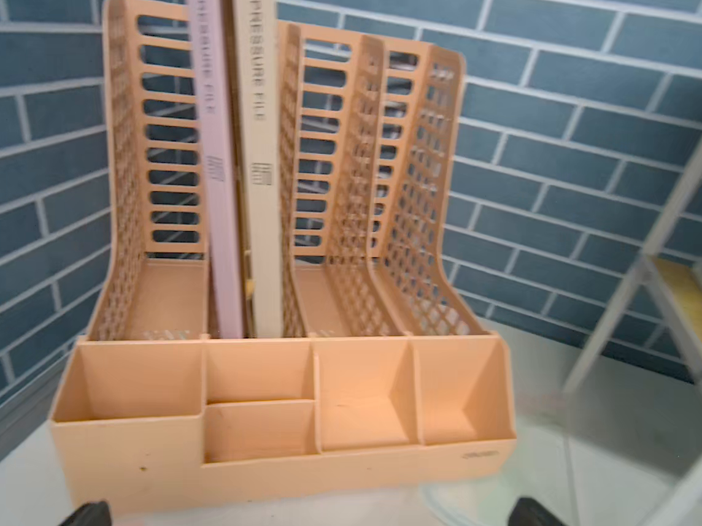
How much distance lies between the spot at column 73, row 250 and the spot at column 319, row 219, point to point?
[1] 0.30 meters
[2] 0.17 meters
[3] 0.92 meters
[4] 0.52 meters
[1]
Give the range difference of the spot at column 643, row 45 relative to the spot at column 233, row 449.
[1] 0.09 meters
[2] 0.14 meters
[2]
From where this photo was taken, how far away is the spot at column 235, row 138?
[1] 0.53 meters
[2] 0.24 meters
[2]
